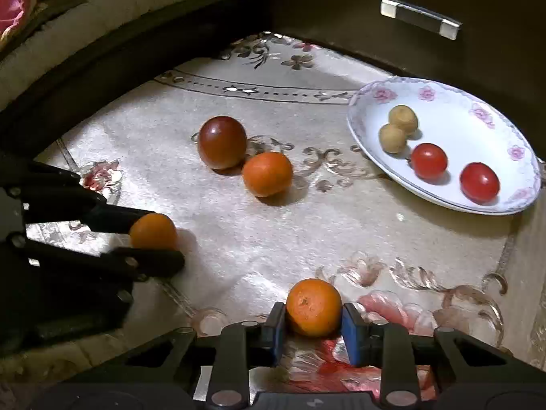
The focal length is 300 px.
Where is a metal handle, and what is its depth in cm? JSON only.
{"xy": [416, 15], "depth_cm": 23.5}
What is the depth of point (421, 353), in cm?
8.3
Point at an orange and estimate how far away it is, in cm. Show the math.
Pixel: (313, 304)
Opposite edges: (314, 278), (314, 336)
Size in the image = 336 - 278 = 58 px
Actual size ≈ 2.7 cm
Distance = focal length * actual size / size in the image = 300 * 2.7 / 58 = 14.0 cm
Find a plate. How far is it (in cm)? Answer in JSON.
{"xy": [472, 131], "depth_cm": 25.8}
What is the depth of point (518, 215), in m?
0.217
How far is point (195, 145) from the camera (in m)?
0.238
